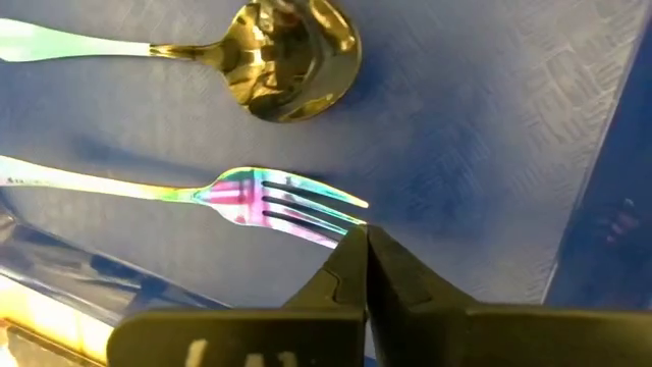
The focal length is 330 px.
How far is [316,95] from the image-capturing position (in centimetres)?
10.8

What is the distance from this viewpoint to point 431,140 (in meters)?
0.115

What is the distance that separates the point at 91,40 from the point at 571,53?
200 millimetres

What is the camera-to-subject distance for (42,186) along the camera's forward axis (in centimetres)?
19.0

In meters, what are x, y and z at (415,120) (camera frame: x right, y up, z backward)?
(0.030, 0.023, -0.116)

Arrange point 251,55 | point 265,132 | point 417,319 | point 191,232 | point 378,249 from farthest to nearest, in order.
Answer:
1. point 191,232
2. point 265,132
3. point 251,55
4. point 378,249
5. point 417,319

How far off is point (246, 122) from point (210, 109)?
1.9cm

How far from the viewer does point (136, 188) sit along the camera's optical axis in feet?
0.528

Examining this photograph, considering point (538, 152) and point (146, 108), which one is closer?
point (538, 152)

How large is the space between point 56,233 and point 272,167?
157mm

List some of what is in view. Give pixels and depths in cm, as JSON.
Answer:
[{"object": "fork", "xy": [267, 200], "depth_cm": 13.1}, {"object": "spoon", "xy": [287, 56], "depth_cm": 10.7}]

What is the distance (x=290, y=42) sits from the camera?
0.345 feet

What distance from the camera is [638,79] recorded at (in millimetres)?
91

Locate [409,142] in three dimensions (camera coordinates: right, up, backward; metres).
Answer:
(0.028, 0.016, -0.118)

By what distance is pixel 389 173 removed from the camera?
12.3 centimetres

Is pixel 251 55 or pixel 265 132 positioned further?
pixel 265 132

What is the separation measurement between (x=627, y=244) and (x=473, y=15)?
0.276 feet

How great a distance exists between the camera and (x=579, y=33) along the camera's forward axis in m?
0.094
